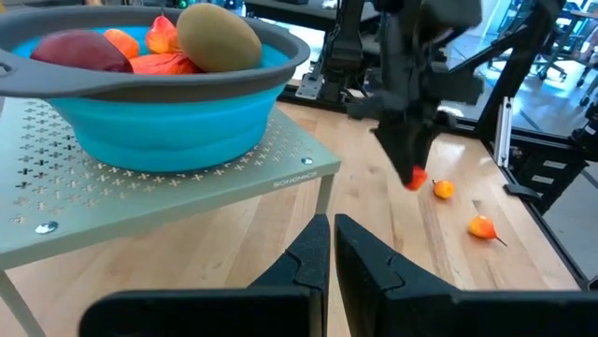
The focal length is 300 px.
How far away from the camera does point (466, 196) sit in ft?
1.644

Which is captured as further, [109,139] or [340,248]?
[109,139]

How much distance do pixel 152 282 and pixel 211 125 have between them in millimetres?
217

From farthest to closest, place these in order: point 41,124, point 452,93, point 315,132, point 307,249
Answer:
1. point 315,132
2. point 452,93
3. point 41,124
4. point 307,249

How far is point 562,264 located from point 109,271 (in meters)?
0.554

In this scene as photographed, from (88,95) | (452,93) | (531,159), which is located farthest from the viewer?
(531,159)

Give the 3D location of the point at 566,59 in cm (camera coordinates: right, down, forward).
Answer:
(337.2, -142.9, 380.5)

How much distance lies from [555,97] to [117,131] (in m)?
4.850

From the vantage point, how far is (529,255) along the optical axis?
0.404m

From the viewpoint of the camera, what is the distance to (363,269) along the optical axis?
0.230 ft

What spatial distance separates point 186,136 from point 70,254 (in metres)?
0.259

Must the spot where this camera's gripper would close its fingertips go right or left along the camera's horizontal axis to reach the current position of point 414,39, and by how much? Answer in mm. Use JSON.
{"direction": "right", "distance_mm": 115}

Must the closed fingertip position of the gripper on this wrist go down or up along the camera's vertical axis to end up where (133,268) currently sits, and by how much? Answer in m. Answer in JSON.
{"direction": "down", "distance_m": 0.082}

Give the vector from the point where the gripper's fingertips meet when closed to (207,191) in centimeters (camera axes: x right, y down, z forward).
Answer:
(-7.2, -0.6, 9.1)

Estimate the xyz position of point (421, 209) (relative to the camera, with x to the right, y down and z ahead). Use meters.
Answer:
(0.183, 0.056, 0.458)

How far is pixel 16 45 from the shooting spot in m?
0.190

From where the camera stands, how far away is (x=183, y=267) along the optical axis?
326 mm

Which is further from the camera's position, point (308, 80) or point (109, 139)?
point (308, 80)

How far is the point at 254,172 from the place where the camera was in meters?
0.224

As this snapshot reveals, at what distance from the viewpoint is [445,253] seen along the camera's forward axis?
1.280 ft

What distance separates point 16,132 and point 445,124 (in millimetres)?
448

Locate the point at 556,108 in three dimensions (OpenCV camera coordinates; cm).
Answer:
(285.1, -71.4, 334.3)

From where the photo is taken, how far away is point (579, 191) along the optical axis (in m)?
2.192

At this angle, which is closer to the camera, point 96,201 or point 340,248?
point 340,248

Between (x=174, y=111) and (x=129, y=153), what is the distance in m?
0.051

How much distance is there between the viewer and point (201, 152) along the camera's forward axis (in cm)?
19.1

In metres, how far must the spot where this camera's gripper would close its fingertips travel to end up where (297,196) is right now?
0.341
